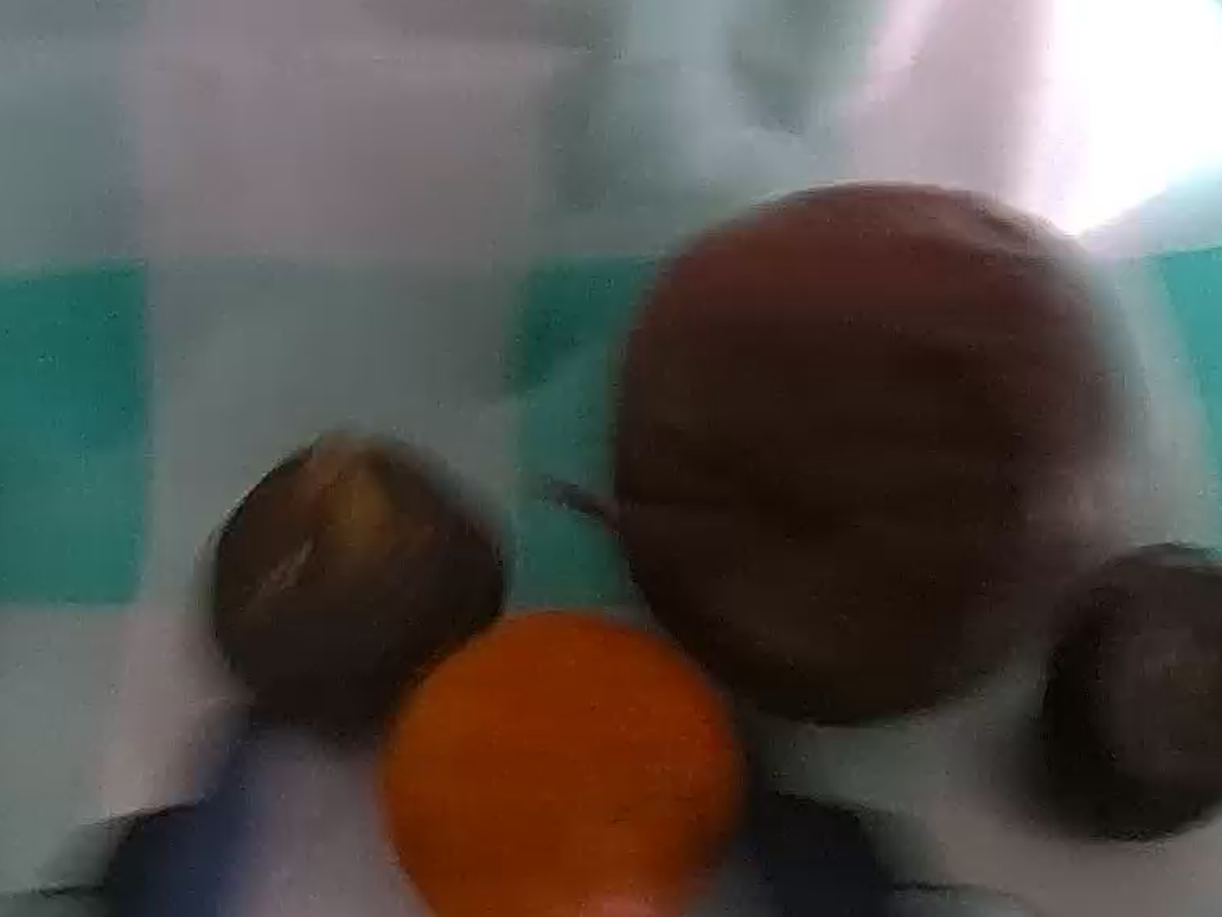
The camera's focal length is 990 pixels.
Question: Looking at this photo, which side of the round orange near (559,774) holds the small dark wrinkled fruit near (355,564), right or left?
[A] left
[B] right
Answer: [A]

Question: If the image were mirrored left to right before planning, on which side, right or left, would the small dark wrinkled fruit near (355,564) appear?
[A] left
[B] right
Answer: [B]

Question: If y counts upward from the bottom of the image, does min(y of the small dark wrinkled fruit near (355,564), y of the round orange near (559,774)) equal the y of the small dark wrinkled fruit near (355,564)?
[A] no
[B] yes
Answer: [A]

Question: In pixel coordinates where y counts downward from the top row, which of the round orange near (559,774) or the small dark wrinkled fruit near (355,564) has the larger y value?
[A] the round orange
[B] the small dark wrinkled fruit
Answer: [A]

